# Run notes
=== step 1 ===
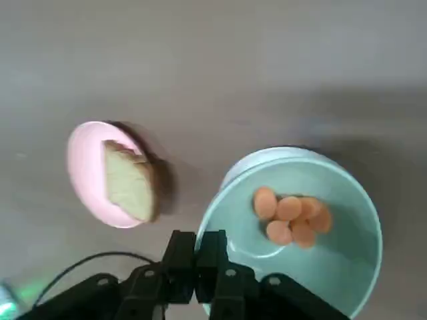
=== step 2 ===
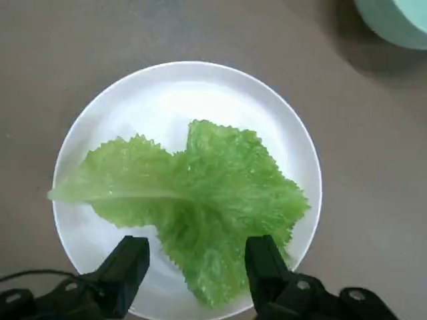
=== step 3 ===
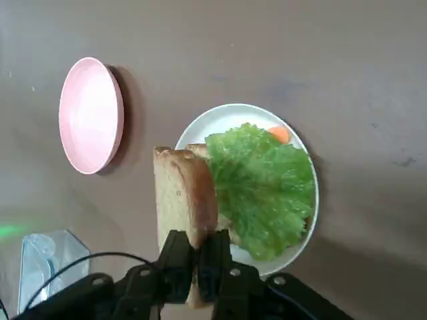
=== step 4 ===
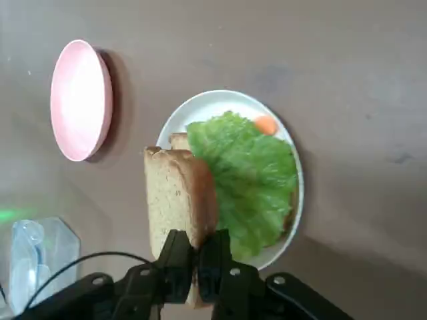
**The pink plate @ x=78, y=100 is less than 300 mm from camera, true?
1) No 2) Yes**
1

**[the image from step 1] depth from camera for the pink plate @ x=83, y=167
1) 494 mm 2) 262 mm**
1

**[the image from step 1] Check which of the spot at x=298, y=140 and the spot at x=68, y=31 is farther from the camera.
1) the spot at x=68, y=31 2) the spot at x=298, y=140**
1

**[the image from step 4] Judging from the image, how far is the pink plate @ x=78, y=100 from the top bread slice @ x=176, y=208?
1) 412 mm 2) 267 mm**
1

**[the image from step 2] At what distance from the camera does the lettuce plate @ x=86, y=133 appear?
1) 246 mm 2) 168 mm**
2

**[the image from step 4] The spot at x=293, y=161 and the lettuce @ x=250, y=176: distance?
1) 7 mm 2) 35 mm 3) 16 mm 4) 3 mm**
2

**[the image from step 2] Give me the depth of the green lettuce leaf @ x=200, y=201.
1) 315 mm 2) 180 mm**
2

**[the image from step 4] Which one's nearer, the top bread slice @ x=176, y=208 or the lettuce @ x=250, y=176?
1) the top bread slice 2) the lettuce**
1

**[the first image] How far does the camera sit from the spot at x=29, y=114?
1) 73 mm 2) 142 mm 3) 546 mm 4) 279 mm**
3

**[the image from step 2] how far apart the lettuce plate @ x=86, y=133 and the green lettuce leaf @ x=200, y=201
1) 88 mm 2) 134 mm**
1

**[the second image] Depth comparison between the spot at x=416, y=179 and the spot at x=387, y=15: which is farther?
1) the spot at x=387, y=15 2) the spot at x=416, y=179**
2

